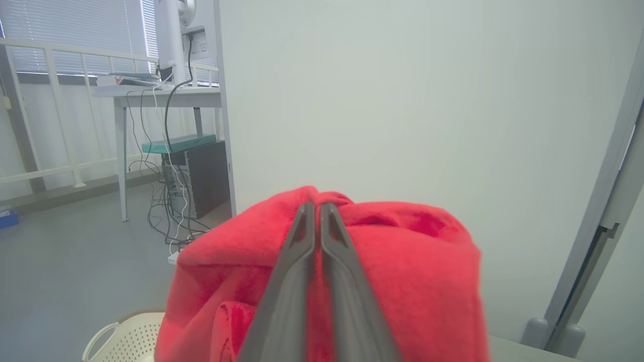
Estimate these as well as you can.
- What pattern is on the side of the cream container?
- It is covered with rows of small holes.
- Estimate the camera's range to the spot at 562,327.
- 55.1 centimeters
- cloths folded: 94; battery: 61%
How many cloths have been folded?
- 94 cloths have been folded.
- Which one is closer up, the cream perforated basket near 123,337 or the spot at 91,83?
- the cream perforated basket near 123,337
- Find the distance between the spot at 198,25 and the cream perforated basket near 123,337.
- 113.3 centimeters
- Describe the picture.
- A gray gripper is in front of a bunched red cloth, with a cream basket beside it, a plain white panel behind, and a desk with tangled cables on the left.
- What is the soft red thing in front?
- It is a piece of red fabric, possibly a towel or garment.
